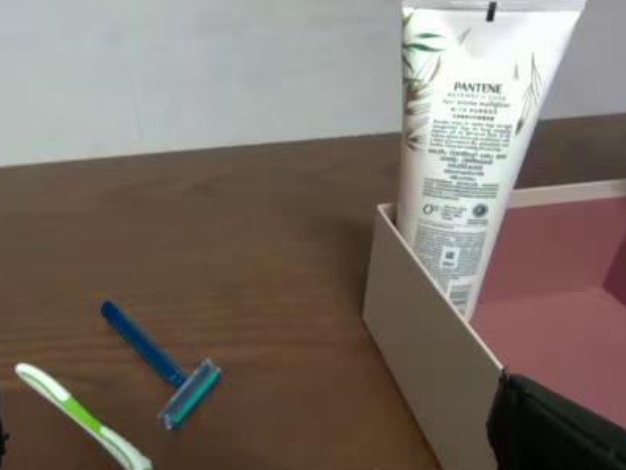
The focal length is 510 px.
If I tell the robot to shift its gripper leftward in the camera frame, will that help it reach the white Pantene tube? no
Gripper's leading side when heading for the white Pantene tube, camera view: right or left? right
